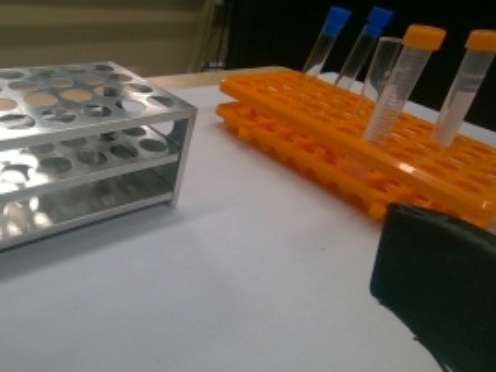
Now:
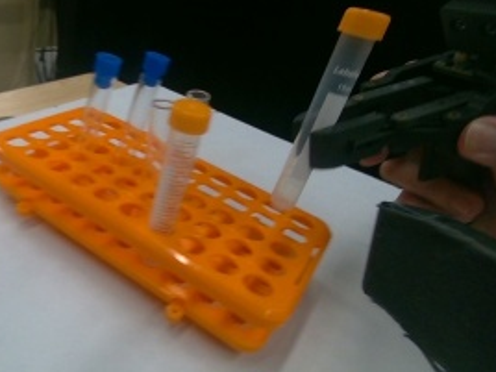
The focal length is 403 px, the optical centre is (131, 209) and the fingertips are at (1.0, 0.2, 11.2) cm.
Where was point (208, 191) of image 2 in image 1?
[410, 132]
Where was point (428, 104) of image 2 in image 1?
out of view
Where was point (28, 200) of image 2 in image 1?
[248, 127]
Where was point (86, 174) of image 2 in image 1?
[305, 107]
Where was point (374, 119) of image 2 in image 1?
out of view
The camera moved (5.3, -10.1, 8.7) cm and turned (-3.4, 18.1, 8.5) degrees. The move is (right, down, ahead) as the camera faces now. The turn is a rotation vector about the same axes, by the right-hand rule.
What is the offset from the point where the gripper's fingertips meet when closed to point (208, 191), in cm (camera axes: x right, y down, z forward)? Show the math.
Same point in image 1: (410, 132)
Lens distortion: small
Corrected for the turn = (410, 132) rotated by (3.4, -18.1, -8.5) degrees = (240, 93)
Shift in y = 93 - 191 = -98 px
Pixels from centre = 93 - 209 = -116 px
Depth = (focal length * move down - pixels from centre * move ahead) / shift = (403 * (-10.1) - (-116) * 8.7) / (-98) = (-4070.3 - (-1009.2)) / (-98) = -3061.1 / (-98) = 31.2 cm
Right of the camera = (x - centre x) * depth / focal length = (208 - 131) * 31.2 / 403 = 6.0 cm
Down from the camera = (y - centre y) * depth / focal length = (191 - 209) * 31.2 / 403 = -1.4 cm
Offset = (right, down, depth) - fingertips = (6.0, -1.4, 31.2) - (1.0, 0.2, 11.2) = (5.0, -1.6, 20.0) cm
Between the fingers? no
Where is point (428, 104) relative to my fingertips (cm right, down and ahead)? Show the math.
Same point in image 1: out of view, so can't triangulate
Depth by eye ~ 21.7 cm
Right of the camera ~ 16.2 cm
Down from the camera ~ -5.7 cm
Offset = (right, down, depth) - fingertips = (16.2, -5.7, 21.7) - (1.0, 0.2, 11.2) = (15.2, -5.9, 10.5) cm
Between the fingers? no
